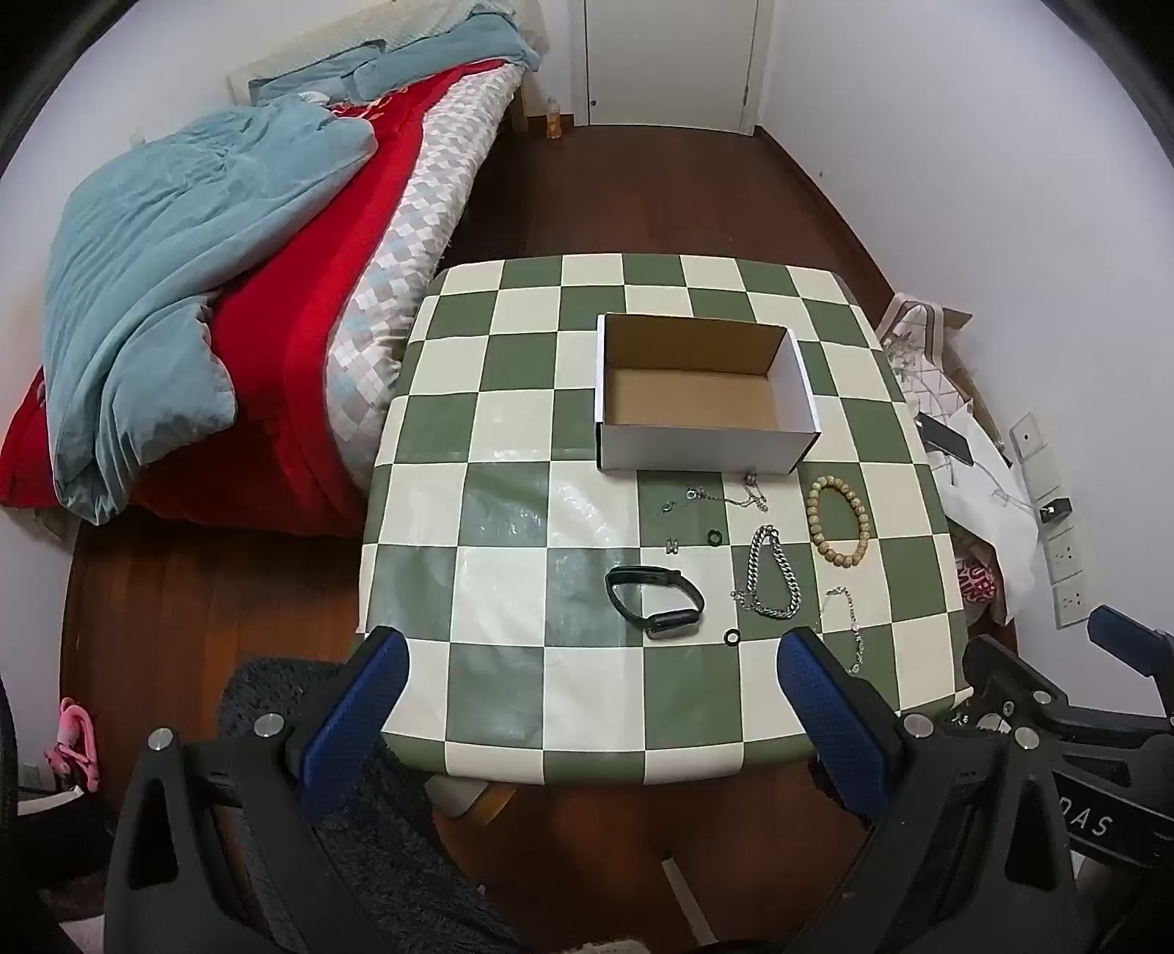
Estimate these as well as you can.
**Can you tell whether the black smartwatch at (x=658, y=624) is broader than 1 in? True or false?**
True.

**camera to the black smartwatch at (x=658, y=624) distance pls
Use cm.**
32.1 cm.

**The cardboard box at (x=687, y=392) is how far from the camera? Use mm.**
423 mm.

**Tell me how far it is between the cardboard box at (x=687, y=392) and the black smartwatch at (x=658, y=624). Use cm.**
22.5 cm.

